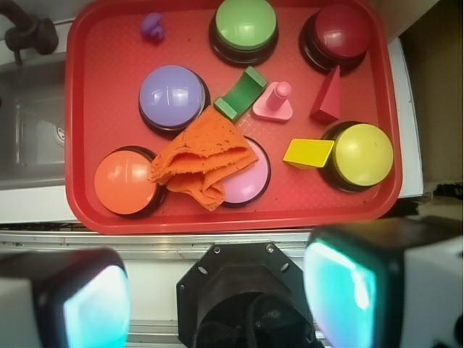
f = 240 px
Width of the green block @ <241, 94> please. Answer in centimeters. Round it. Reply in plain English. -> In reality, the green block @ <241, 94> is 3 centimeters wide.
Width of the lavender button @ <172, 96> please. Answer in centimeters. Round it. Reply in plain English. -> In reality, the lavender button @ <172, 96> is 7 centimeters wide.
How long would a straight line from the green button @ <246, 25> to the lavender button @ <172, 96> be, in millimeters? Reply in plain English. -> The estimated distance from the lavender button @ <172, 96> to the green button @ <246, 25> is 119 millimeters.
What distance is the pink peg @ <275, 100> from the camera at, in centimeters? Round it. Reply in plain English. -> In camera coordinates, the pink peg @ <275, 100> has a depth of 26 centimeters.
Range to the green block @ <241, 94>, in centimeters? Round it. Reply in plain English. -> From where the picture was taken, the green block @ <241, 94> is about 28 centimeters away.
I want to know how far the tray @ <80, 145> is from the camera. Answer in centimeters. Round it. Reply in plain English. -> Seen from the camera, the tray @ <80, 145> lies at a depth of 29 centimeters.
